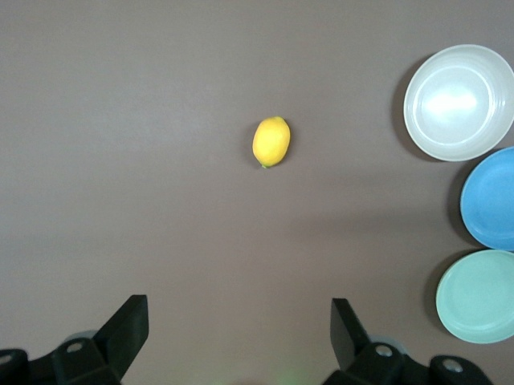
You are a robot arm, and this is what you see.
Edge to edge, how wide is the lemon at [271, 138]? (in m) 0.059 metres
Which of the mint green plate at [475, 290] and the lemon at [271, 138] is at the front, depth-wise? the lemon
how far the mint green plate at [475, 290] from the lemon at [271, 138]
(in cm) 51.2 centimetres
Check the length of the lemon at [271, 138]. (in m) 0.090 metres
